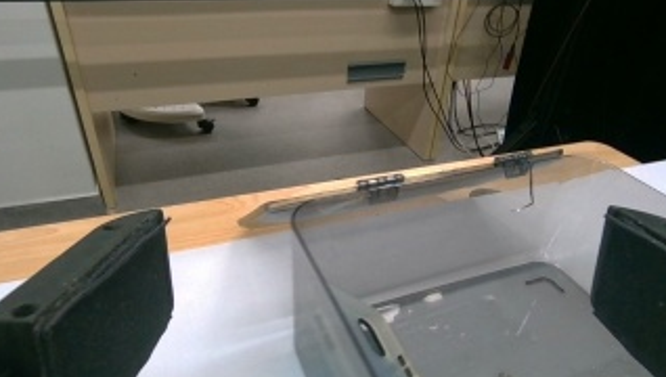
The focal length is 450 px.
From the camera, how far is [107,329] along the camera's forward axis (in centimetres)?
6.8

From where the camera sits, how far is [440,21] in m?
1.471

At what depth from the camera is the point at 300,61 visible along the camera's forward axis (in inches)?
54.85

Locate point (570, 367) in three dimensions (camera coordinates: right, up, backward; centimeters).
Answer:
(15.0, -11.3, -28.3)

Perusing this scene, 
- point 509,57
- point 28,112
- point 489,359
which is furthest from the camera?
point 509,57

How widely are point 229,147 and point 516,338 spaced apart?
1568 mm

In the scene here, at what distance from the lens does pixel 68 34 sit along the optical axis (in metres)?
1.126

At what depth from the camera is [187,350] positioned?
278mm

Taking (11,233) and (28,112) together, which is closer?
(11,233)

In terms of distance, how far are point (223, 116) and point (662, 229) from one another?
6.652ft

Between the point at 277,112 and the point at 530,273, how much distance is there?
1.812 m

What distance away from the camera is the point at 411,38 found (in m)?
1.479

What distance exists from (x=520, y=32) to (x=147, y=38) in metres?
1.221

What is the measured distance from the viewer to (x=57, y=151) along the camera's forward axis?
4.090 feet

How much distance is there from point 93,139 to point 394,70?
3.128 ft

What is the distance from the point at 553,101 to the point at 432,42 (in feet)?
1.390

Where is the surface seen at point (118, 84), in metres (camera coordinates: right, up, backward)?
(-0.588, 0.284, -1.242)

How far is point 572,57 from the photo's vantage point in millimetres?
1298

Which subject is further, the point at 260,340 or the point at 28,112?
the point at 28,112

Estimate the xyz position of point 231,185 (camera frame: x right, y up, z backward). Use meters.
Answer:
(-0.340, 0.010, -1.523)

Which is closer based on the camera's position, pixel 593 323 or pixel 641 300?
pixel 641 300

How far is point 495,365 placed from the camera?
280 millimetres

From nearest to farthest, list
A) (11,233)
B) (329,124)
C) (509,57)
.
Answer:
(11,233) → (509,57) → (329,124)
